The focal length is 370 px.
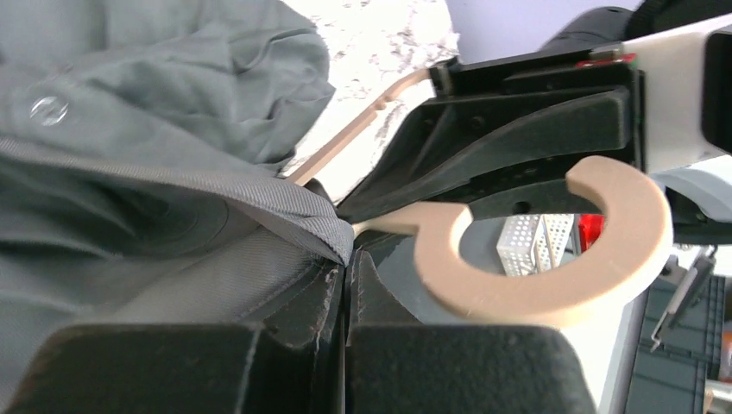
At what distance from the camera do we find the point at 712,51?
4.92 inches

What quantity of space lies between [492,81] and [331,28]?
0.350 m

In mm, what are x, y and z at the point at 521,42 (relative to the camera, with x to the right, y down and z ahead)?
(278, -308, 677)

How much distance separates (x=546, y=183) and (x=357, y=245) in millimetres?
86

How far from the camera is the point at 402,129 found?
193 millimetres

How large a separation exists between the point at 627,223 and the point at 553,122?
2.03 inches

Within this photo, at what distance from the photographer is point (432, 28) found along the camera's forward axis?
628 millimetres

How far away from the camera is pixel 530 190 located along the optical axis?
159 millimetres

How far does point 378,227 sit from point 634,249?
97mm

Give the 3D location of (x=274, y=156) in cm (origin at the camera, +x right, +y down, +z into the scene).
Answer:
(-9.8, -5.7, 38.5)

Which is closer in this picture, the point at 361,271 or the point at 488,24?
the point at 361,271

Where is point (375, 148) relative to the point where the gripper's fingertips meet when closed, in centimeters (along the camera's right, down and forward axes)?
(1.7, -11.0, 39.8)

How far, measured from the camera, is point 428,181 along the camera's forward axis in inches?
6.35

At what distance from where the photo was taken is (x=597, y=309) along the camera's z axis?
0.093 meters

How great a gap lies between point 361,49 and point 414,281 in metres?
0.377

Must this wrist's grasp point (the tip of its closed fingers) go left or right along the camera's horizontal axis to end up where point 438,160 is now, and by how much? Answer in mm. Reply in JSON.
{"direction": "right", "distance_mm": 40}

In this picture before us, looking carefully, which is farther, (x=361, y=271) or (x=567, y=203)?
(x=567, y=203)

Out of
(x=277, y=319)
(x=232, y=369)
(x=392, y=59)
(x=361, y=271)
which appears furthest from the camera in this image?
(x=392, y=59)

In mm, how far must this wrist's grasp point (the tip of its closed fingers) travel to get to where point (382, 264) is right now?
432

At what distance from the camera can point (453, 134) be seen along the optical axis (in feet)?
0.598

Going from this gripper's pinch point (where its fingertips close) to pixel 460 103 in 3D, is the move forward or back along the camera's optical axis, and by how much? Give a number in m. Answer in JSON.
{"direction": "forward", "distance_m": 0.028}

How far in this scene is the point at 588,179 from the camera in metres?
0.132

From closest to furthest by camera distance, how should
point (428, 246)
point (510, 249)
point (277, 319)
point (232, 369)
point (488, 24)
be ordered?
point (232, 369), point (277, 319), point (428, 246), point (488, 24), point (510, 249)

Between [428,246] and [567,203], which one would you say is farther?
[567,203]

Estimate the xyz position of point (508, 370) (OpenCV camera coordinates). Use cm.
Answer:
(1.2, 1.3, 3.1)

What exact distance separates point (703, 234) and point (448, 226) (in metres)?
0.408

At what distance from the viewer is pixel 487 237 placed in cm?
83.8
